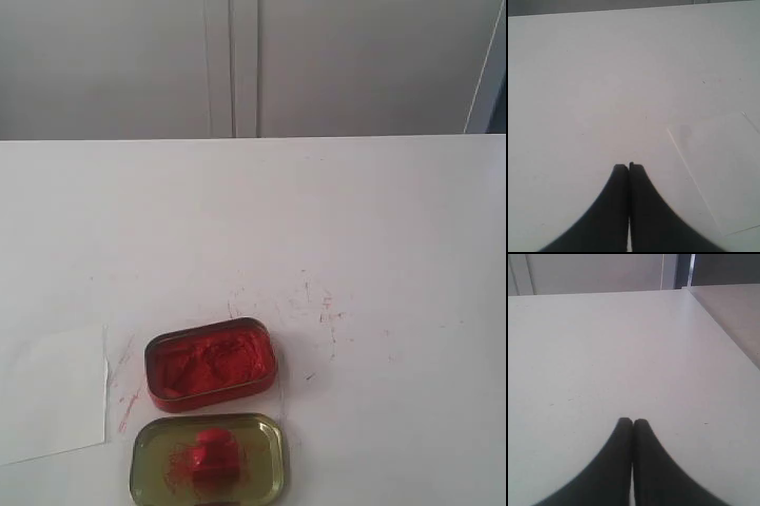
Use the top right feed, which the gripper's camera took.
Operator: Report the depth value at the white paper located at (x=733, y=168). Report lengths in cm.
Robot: 28.4 cm
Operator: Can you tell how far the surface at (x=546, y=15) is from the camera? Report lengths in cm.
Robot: 64.5 cm
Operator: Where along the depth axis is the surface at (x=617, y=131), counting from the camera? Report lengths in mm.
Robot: 328 mm
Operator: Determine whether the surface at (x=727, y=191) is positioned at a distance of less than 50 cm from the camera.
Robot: yes
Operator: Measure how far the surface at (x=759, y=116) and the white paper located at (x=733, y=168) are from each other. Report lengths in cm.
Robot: 10.0 cm
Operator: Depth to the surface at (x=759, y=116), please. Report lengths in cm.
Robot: 34.3 cm
